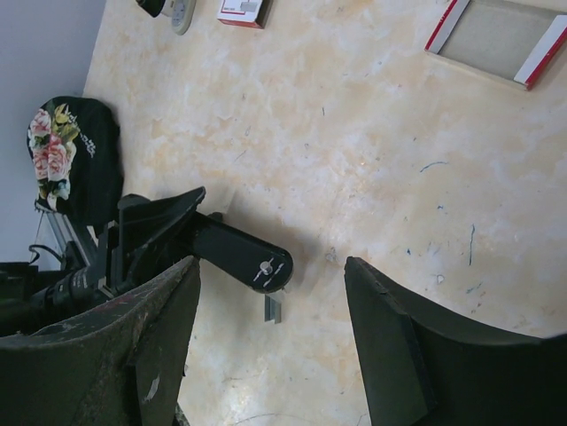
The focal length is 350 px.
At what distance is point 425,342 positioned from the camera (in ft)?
0.233

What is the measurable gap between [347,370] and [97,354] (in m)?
0.228

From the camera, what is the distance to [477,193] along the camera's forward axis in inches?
8.10

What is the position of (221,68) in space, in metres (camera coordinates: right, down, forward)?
(-0.068, -0.162, 0.381)

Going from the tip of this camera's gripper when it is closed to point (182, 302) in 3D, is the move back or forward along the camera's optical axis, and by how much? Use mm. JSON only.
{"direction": "back", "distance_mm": 31}

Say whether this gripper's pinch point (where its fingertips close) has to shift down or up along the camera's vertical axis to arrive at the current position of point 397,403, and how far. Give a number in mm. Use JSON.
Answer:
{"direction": "down", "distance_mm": 27}

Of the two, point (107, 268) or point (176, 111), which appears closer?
point (107, 268)

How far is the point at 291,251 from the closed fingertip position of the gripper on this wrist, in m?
0.150

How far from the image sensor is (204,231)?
0.310 meters

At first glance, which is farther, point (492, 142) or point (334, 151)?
point (334, 151)

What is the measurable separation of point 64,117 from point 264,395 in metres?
0.583

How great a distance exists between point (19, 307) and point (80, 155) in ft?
1.334

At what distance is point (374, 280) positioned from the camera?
0.113 m

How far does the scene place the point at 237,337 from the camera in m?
0.338

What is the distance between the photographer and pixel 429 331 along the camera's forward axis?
0.071 metres

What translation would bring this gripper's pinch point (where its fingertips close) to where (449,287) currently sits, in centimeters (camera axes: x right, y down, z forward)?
(10.6, 2.4, 6.4)

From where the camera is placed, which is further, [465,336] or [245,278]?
[245,278]

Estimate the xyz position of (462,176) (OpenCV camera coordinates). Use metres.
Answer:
(0.110, -0.024, 0.212)

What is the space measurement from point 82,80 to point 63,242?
33.4cm

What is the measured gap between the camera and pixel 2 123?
66.8cm

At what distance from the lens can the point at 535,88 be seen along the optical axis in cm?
18.9

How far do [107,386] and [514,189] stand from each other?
8.39 inches

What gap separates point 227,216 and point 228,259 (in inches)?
3.68

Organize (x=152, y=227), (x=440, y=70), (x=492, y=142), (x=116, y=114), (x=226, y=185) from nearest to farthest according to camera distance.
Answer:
(x=492, y=142)
(x=440, y=70)
(x=152, y=227)
(x=226, y=185)
(x=116, y=114)

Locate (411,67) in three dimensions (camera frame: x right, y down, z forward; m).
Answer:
(0.088, -0.102, 0.237)

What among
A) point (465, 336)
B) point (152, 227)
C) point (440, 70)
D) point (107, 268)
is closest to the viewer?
point (465, 336)

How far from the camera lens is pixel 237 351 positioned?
1.104ft
